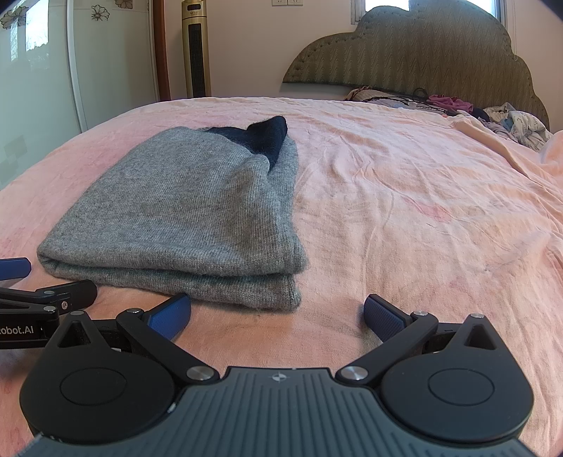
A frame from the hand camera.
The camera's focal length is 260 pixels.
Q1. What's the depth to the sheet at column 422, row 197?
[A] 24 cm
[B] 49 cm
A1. A

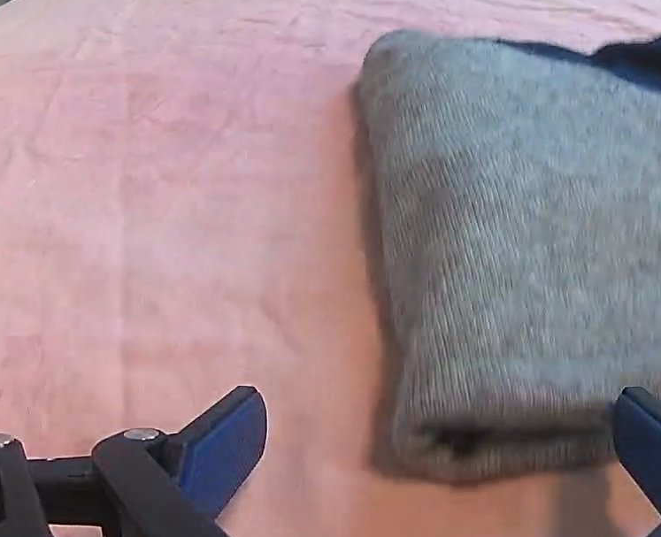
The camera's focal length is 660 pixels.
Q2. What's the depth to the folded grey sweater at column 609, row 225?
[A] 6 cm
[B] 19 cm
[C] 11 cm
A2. B

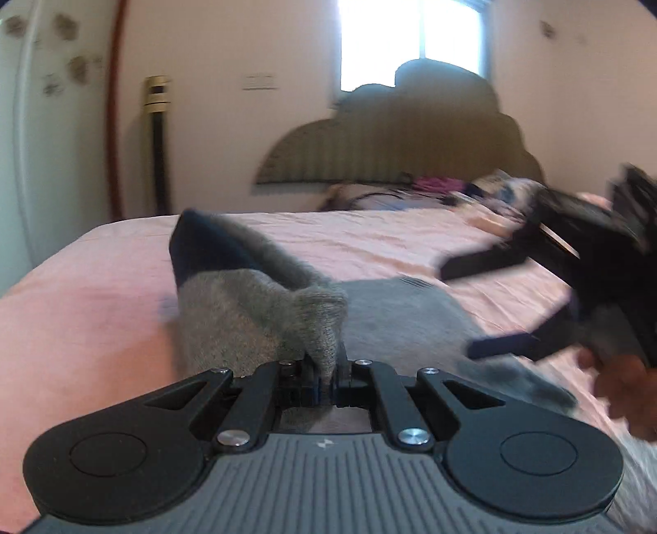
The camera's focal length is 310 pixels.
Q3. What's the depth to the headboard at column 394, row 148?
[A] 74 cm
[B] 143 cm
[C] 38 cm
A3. B

